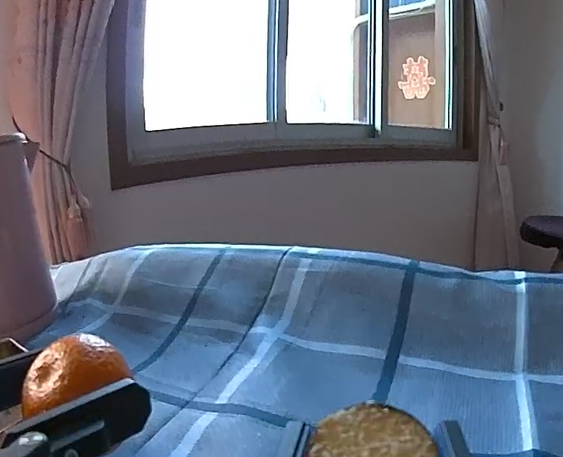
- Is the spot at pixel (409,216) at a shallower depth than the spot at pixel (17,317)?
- no
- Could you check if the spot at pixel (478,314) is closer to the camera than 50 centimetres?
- yes
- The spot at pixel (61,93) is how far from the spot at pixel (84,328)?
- ~79.7 centimetres
